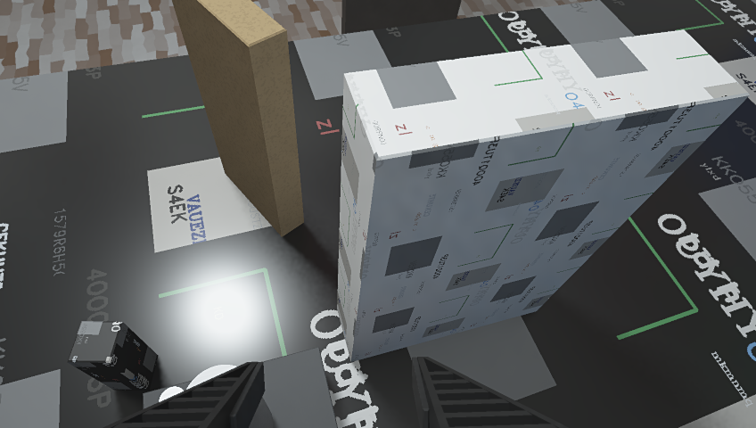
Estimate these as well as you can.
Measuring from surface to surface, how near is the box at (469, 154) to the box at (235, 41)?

0.075 m

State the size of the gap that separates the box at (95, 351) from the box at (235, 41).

0.118 m

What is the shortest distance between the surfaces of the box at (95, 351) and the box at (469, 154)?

0.123 m

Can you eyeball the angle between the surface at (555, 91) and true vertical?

90 deg

